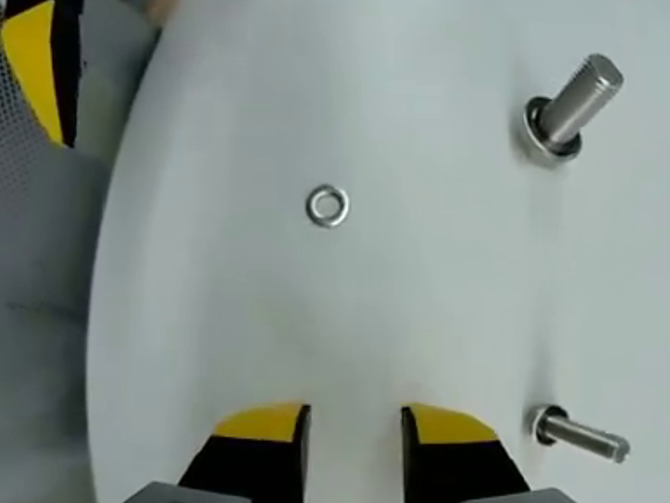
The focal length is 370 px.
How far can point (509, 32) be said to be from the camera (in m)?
0.190

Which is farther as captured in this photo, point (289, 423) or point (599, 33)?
point (599, 33)

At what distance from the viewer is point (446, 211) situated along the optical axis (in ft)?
0.536

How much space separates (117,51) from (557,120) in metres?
0.253

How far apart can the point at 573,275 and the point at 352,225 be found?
0.370 feet

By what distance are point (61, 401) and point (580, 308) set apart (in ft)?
1.088

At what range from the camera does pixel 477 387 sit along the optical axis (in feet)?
0.478

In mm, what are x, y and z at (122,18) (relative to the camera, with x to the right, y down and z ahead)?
(-139, -150, 175)

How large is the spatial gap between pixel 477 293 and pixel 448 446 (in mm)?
89

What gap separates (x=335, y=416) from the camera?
14.5 cm

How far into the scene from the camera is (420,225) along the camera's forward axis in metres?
0.162

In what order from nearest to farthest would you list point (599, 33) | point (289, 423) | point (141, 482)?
point (289, 423) → point (141, 482) → point (599, 33)

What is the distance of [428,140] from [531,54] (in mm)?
105

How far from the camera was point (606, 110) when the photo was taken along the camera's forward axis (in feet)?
0.580

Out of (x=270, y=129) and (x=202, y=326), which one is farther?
(x=270, y=129)

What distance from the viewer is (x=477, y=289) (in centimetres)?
15.5

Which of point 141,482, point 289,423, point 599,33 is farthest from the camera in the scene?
point 599,33

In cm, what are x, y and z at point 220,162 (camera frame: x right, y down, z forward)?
(-5.6, -4.3, 17.2)

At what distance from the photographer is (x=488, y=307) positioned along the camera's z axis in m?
0.153

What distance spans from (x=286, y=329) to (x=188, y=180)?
0.286ft

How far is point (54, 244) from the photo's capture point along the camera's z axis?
0.175 meters

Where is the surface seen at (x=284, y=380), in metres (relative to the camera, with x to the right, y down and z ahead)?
(-0.021, 0.054, 0.149)
